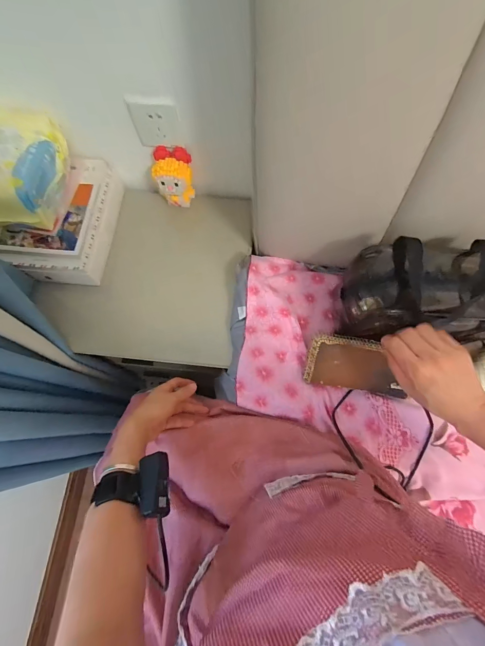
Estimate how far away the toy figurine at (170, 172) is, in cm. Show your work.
Edge pixels: (169, 147), (175, 206)
Physical size ≈ 12.8 cm
Size in pixels = √((175 - 169)² + (206 - 147)²) = 59 px
Focal length ≈ 300 px
Depth = focal length × physical size / size in pixels = 300 × 12.8 / 59 = 65.1 cm
